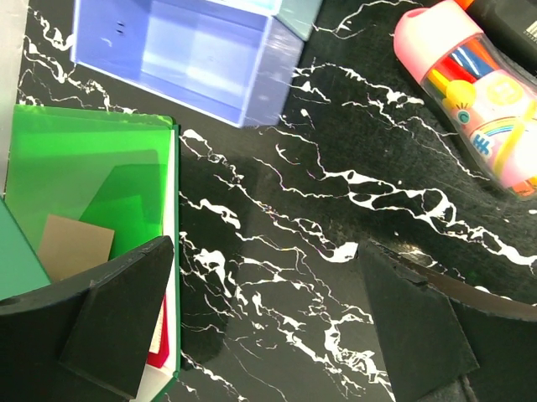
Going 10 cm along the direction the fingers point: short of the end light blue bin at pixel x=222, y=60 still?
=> Yes
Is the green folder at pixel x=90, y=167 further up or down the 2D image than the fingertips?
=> Up
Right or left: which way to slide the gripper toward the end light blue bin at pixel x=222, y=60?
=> left
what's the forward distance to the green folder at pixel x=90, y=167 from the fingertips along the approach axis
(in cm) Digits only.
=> 21.6
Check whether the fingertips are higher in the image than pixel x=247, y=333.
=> Yes
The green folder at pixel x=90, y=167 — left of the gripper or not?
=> Yes
